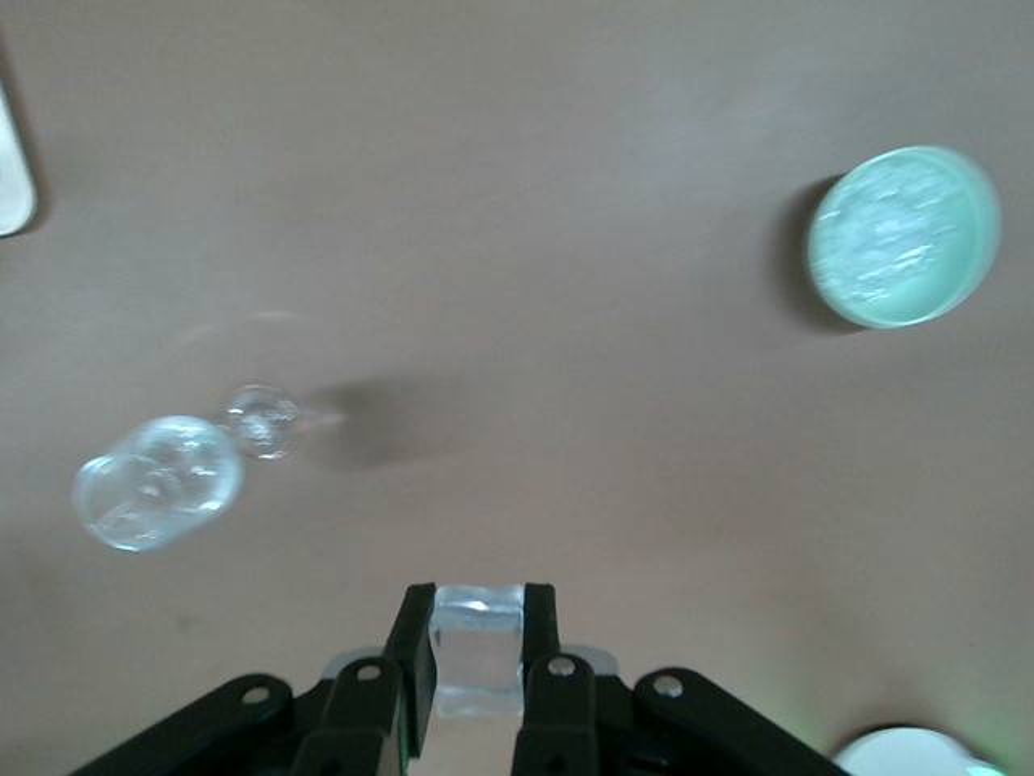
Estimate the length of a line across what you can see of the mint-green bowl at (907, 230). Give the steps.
Actual span ≈ 13.4 cm
Opposite edges: (877, 157), (930, 317)
Span in pixels = √((930 - 877)² + (317 - 157)²) = 169 px
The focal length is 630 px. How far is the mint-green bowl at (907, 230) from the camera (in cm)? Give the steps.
Distance from the camera = focal length · actual span / span in pixels = 630 · 13.4 / 169 = 50.0 cm
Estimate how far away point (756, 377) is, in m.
0.557
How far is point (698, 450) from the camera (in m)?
0.573
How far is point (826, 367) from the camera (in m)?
0.554
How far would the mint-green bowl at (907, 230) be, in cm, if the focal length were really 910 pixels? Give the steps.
Distance from the camera = focal length · actual span / span in pixels = 910 · 13.4 / 169 = 72.2 cm
